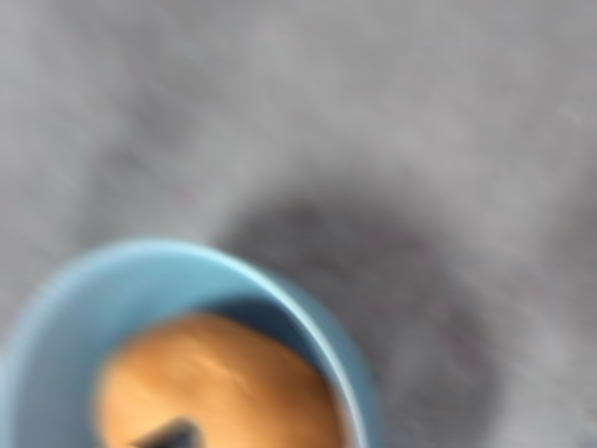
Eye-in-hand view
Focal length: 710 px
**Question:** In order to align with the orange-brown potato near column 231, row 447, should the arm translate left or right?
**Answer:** left

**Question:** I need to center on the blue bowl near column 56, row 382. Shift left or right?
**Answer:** left

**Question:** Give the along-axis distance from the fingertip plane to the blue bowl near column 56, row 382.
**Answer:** 8.9cm

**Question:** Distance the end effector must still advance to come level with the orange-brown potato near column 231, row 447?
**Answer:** 5.2cm

